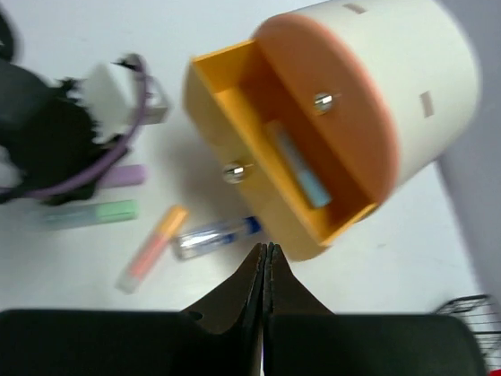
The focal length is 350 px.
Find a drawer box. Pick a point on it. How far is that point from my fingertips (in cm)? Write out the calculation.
Where the fingertips would meet: pixel (267, 253), depth ≈ 14.9 cm
Drawer box: pixel (390, 74), depth ≈ 30.2 cm
Forward = object depth - fingertip depth = 30.2 - 14.9 = 15.3 cm
Right of the fingertips ≈ 9.9 cm
Down from the fingertips ≈ -13.7 cm
Total distance = sqrt(forward^2 + right^2 + down^2) = sqrt(15.3^2 + 9.9^2 + (-13.7)^2) = 22.8 cm
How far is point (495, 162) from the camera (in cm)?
55.8
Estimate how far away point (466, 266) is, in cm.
59.9
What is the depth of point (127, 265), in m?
0.416
